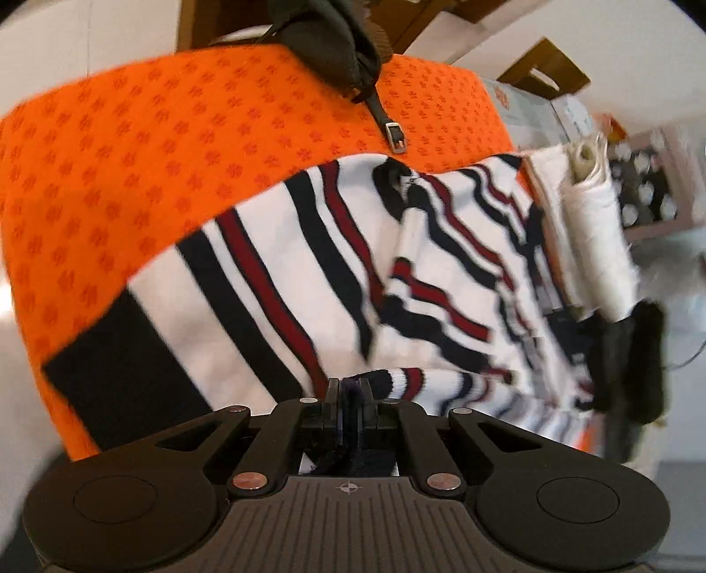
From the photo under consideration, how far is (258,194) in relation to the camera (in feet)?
0.670

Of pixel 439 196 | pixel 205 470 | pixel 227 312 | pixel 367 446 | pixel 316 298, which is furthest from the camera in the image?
pixel 439 196

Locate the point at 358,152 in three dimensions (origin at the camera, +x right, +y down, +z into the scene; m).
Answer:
(0.009, -0.132, 0.260)

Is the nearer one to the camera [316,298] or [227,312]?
[227,312]

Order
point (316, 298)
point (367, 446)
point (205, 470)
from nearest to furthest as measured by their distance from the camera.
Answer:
1. point (205, 470)
2. point (367, 446)
3. point (316, 298)

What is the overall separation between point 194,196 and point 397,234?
0.156m

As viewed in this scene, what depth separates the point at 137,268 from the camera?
0.168 m

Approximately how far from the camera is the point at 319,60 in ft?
0.753

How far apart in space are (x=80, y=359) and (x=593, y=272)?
1.827ft

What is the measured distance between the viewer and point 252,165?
0.212 metres

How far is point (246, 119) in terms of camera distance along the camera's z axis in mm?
212

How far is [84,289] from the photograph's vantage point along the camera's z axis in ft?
0.492

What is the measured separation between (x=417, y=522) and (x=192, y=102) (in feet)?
0.879

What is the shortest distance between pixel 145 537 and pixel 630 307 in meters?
0.565

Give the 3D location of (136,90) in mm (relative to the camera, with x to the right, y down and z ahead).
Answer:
(-155, -161, 166)

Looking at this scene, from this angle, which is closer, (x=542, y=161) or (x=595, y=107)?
(x=542, y=161)

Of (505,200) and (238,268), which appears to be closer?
(238,268)

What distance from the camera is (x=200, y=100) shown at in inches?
7.60

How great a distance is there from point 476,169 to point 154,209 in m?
0.291

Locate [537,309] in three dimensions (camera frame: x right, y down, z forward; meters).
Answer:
(0.240, 0.001, 0.374)

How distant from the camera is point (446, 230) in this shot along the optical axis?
11.23 inches

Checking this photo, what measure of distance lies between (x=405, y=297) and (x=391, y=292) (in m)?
0.014

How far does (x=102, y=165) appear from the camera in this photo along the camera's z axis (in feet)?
0.514
